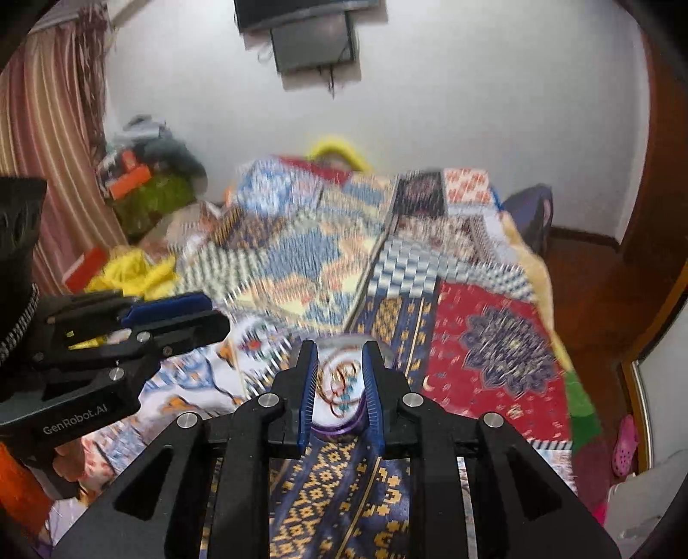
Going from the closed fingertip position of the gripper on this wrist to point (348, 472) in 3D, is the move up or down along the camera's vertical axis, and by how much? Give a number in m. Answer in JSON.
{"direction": "down", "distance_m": 0.109}

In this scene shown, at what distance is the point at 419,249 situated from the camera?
38.3cm

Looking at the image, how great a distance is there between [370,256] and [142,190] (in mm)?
1513

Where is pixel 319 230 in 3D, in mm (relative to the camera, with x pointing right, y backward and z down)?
(-26, -435, -90)

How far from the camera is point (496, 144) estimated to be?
3.439 ft

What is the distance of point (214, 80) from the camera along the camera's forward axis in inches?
42.30

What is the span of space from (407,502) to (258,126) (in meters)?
1.616

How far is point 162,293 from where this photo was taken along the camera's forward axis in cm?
50.7

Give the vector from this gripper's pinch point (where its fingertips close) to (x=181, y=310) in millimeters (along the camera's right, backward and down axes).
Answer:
(-91, -7, -22)

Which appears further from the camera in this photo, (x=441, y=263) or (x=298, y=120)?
(x=298, y=120)

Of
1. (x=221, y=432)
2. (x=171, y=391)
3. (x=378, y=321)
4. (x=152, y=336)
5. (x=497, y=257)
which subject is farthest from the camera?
(x=497, y=257)

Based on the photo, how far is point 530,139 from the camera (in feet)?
3.126

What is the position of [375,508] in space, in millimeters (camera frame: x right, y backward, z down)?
(29, -139, 161)

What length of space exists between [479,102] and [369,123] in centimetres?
58.4

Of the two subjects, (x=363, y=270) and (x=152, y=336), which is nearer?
(x=152, y=336)

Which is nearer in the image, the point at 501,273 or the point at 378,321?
the point at 378,321

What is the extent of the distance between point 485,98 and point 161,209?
6.255ft

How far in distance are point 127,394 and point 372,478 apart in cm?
17.4

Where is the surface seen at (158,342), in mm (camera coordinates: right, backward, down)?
(-83, -103, 27)

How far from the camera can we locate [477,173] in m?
0.617

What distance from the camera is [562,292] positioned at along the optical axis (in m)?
0.966

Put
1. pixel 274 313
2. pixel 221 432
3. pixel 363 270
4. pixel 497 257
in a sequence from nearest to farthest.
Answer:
pixel 221 432
pixel 274 313
pixel 363 270
pixel 497 257

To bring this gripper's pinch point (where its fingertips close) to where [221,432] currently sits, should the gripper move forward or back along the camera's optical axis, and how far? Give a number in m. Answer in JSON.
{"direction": "back", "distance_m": 0.065}

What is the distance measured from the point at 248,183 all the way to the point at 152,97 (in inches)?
59.81

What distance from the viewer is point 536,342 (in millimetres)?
220

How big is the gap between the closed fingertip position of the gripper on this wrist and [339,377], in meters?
0.101

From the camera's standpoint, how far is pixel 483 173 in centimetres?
61.1
